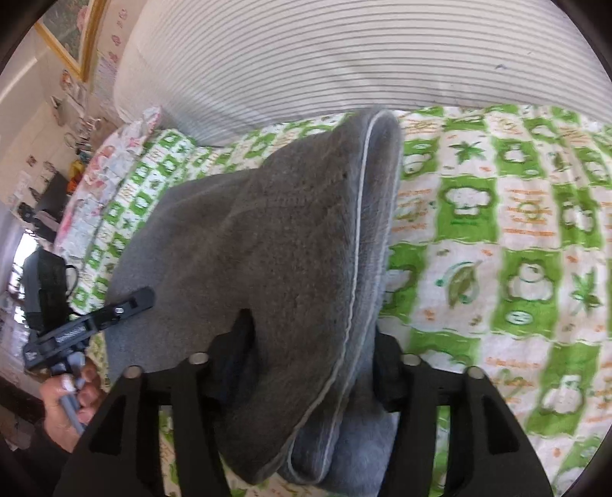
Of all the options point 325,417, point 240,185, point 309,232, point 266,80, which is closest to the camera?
point 325,417

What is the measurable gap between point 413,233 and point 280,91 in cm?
29.8

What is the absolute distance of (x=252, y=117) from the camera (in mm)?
360

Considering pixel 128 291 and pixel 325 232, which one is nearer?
pixel 325 232

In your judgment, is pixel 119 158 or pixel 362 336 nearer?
pixel 362 336

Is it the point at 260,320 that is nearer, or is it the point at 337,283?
the point at 337,283

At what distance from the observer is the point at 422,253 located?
0.118m

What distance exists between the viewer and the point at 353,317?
0.077m

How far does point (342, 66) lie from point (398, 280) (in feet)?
0.869

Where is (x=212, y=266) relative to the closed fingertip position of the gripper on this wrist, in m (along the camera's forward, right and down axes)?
(0.006, -0.056, -0.028)

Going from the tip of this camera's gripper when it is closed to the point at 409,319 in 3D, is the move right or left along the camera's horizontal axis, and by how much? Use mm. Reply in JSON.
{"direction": "right", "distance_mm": 52}

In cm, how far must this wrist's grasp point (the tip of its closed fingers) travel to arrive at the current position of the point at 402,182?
10.9

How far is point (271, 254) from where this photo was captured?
10.4 cm

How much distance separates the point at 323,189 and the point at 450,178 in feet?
0.306

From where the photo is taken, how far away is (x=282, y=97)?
0.301m

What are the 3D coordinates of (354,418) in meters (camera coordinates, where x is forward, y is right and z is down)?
(0.068, 0.018, 0.059)

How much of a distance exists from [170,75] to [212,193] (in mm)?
377

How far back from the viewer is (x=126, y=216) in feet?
1.168

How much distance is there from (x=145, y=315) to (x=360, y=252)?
7.57 inches

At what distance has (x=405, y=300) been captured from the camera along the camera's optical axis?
113 millimetres

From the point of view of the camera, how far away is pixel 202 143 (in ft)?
1.559

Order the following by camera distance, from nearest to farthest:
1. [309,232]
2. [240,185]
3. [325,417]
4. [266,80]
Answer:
[325,417] < [309,232] < [240,185] < [266,80]

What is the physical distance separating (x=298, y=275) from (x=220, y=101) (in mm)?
409

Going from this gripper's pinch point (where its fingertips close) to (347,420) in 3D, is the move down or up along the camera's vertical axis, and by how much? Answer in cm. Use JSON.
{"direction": "down", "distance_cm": 2.4}

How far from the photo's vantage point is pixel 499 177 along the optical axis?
0.327ft

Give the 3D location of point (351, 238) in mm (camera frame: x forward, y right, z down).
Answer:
(79, 16, -5)

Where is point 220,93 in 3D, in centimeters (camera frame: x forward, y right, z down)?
(32.8, -14.5, -28.0)
